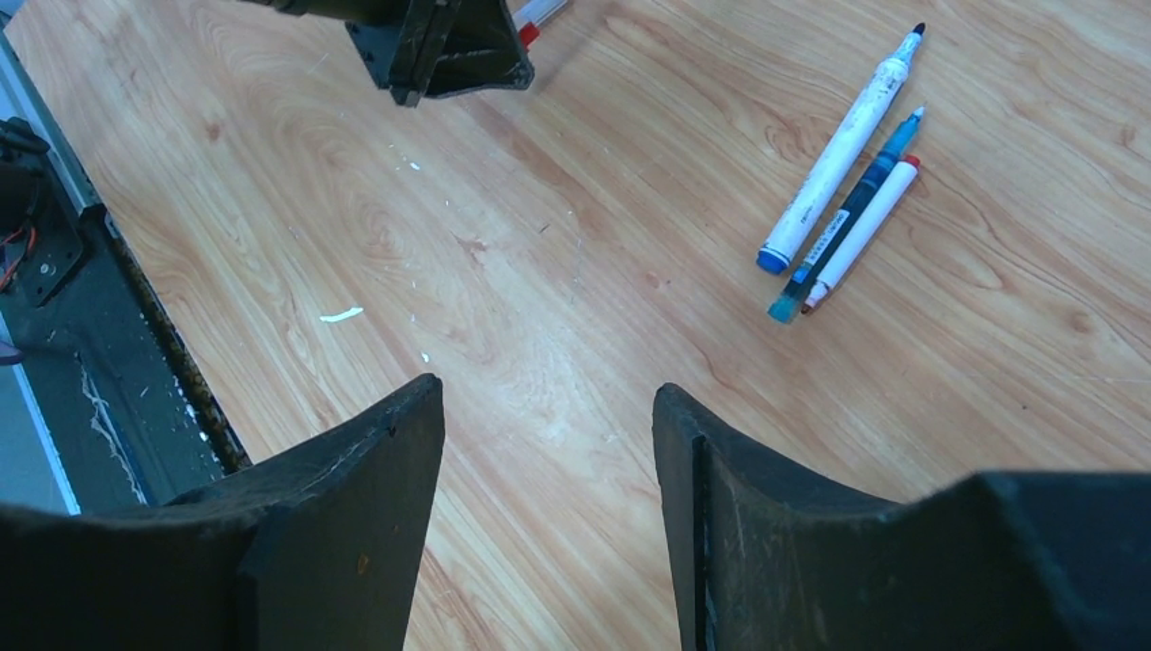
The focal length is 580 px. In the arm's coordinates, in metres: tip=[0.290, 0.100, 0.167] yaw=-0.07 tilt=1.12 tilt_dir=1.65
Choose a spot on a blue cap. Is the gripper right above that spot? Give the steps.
Blue cap: at (772, 263)
Spot straight below the gripper: (651, 423)
Offset right in the image ~ 0.063 m
Offset up in the image ~ 0.073 m
Image right, in the arm's axes = (cos(yaw), sin(yaw)) = (cos(-0.07), sin(-0.07)) = (0.998, -0.070)
Image up, in the arm's axes = (-sin(yaw), cos(yaw)) = (0.070, 0.998)
Move = offset right * image right + offset up * image up = 0.063 * (0.998, -0.070) + 0.073 * (0.070, 0.998) = (0.068, 0.068) m
New position = tip + move = (0.290, 0.100) + (0.068, 0.068) = (0.358, 0.168) m
Distance to move = sqrt(0.068**2 + 0.068**2) = 0.096 m
Lined up (within 0.02 m)? 0.096 >= 0.02, so no
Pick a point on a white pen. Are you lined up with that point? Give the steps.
White pen: at (900, 176)
Spot straight below the gripper: (651, 423)
Offset right in the image ~ 0.122 m
Offset up in the image ~ 0.109 m
Image right, in the arm's axes = (cos(yaw), sin(yaw)) = (cos(-0.07), sin(-0.07)) = (0.998, -0.070)
Image up, in the arm's axes = (-sin(yaw), cos(yaw)) = (0.070, 0.998)
Move = offset right * image right + offset up * image up = 0.122 * (0.998, -0.070) + 0.109 * (0.070, 0.998) = (0.129, 0.100) m
New position = tip + move = (0.290, 0.100) + (0.129, 0.100) = (0.419, 0.200) m
Distance to move = sqrt(0.129**2 + 0.100**2) = 0.163 m
Lined up (within 0.02 m)? 0.163 >= 0.02, so no
